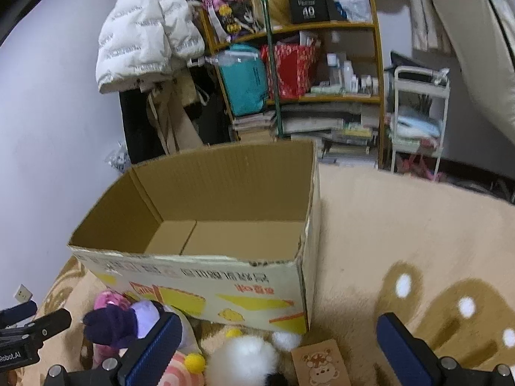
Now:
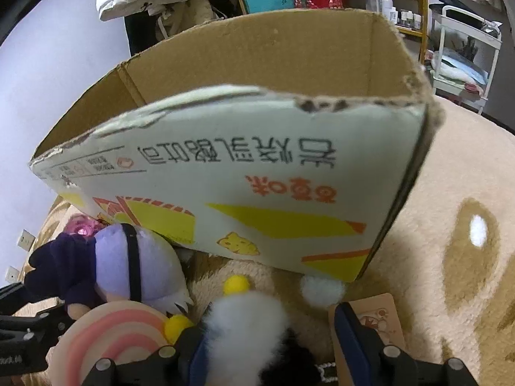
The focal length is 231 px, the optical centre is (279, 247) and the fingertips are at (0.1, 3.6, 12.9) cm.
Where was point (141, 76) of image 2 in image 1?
[149, 180]
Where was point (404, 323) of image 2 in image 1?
[345, 356]
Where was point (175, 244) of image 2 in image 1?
[188, 315]
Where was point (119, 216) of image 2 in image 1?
[147, 295]
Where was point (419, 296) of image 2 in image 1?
[356, 337]
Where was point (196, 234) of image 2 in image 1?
[205, 310]
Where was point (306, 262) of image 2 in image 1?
[272, 323]
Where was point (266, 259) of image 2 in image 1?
[248, 323]
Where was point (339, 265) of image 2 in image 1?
[291, 323]
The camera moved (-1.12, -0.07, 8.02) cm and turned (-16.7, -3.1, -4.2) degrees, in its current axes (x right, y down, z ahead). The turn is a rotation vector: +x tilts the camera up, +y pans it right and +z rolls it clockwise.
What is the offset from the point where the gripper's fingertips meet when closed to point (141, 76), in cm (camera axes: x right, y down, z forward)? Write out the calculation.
Match in image 1: (149, 180)
Lens distortion: too large to triangulate
Depth ≈ 15.6 cm
Right of the camera ≈ -14.3 cm
Down from the camera ≈ -17.7 cm
Offset = (right, down, depth) - fingertips = (-14.3, -17.7, 15.6) - (0.1, 3.6, 12.9) = (-14.4, -21.3, 2.7) cm
Between the fingers? no
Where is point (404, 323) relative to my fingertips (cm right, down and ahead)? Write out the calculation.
Match in image 1: (345, 356)
Lens distortion: too large to triangulate
Depth ≈ 11.5 cm
Right of the camera ≈ 7.3 cm
Down from the camera ≈ 4.4 cm
Offset = (right, down, depth) - fingertips = (7.3, 4.4, 11.5) - (0.1, 3.6, 12.9) = (7.2, 0.8, -1.4) cm
Between the fingers? no
